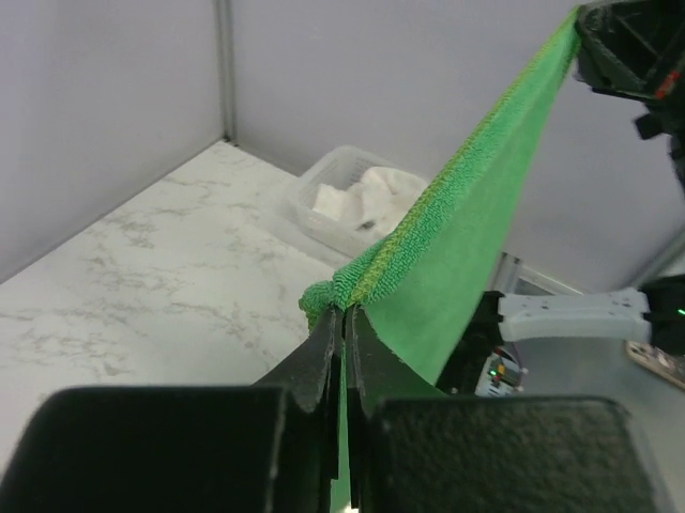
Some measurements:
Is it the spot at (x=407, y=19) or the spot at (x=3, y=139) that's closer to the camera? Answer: spot at (x=3, y=139)
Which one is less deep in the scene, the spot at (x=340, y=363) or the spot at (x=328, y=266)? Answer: spot at (x=340, y=363)
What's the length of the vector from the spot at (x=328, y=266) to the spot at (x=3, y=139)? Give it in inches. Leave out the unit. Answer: 22.4
